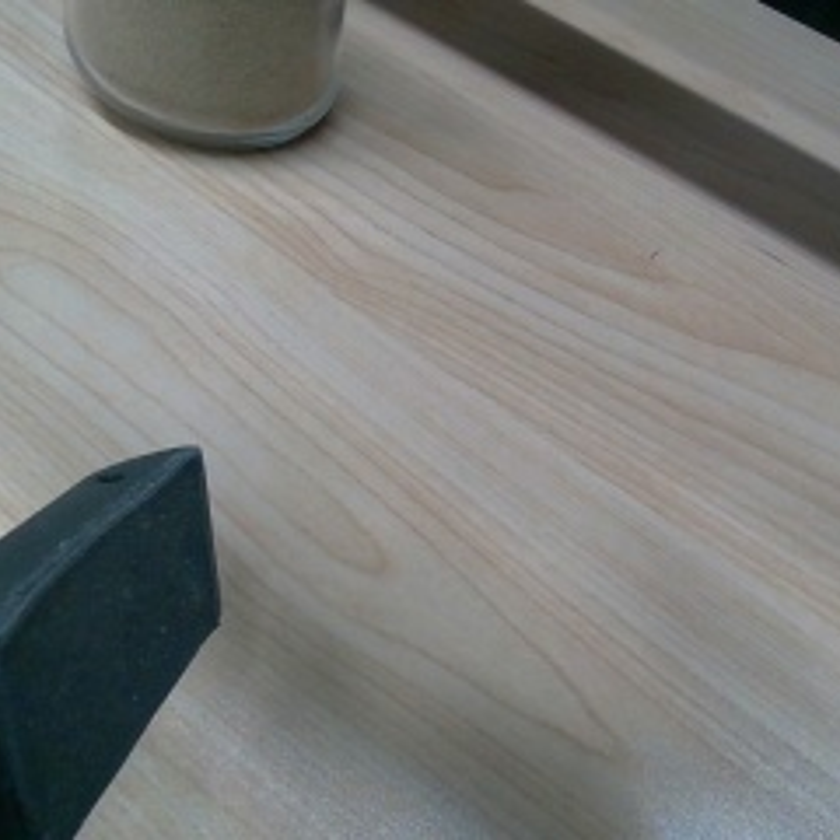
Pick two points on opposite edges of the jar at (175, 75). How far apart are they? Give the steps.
Physical span ≈ 3.8 cm
Edge pixels: (85, 75), (334, 75)
Span in pixels = 334 − 85 = 249 px
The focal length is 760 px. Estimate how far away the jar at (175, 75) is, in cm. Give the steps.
Distance = focal length × physical span ÷ span in pixels = 760 × 3.8 ÷ 249 = 11.6 cm
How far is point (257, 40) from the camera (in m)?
0.112
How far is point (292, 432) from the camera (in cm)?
8.9
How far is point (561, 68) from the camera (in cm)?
18.7
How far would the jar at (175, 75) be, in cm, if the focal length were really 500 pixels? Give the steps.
Distance = focal length × physical span ÷ span in pixels = 500 × 3.8 ÷ 249 = 7.6 cm
